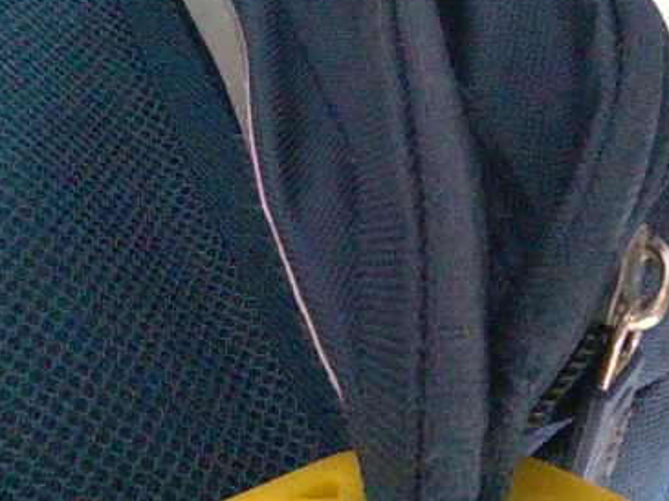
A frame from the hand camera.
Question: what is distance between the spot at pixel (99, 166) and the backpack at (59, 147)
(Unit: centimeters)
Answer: 0.8 centimeters

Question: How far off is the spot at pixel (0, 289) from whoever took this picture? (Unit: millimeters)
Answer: 124 millimeters

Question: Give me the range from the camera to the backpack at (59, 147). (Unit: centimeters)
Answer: 13.8 centimeters

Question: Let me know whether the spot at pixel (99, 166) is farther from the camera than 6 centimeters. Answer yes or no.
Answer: yes

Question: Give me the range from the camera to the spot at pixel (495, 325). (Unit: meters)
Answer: 0.075 meters

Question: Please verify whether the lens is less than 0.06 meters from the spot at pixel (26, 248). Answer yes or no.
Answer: no

